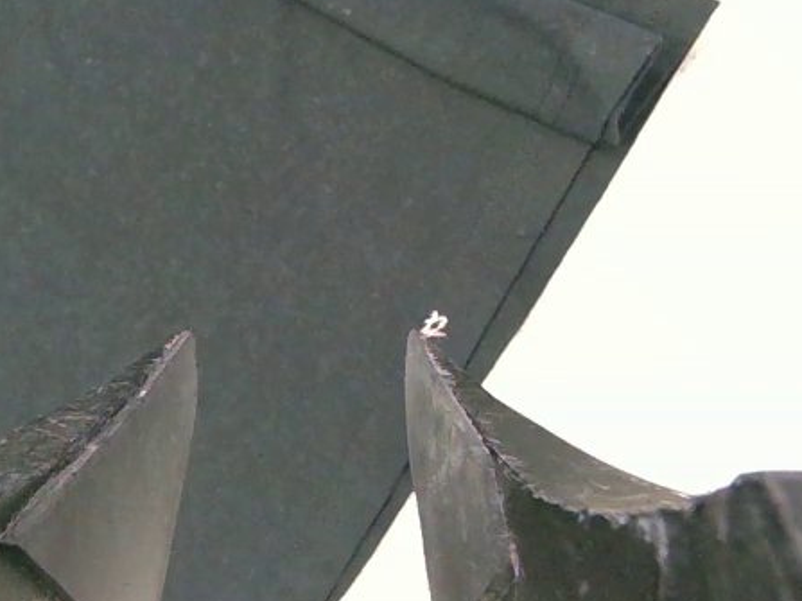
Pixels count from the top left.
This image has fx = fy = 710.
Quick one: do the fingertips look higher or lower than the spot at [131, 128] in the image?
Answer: The fingertips are lower in the image.
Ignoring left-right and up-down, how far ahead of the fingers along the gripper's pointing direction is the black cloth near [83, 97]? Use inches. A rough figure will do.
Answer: That'd be 6 inches.
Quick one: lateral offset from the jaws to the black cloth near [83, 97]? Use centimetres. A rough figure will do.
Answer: Around 9 centimetres to the left.
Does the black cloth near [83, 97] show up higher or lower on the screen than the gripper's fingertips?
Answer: In the image, the black cloth near [83, 97] appears higher than the gripper's fingertips.
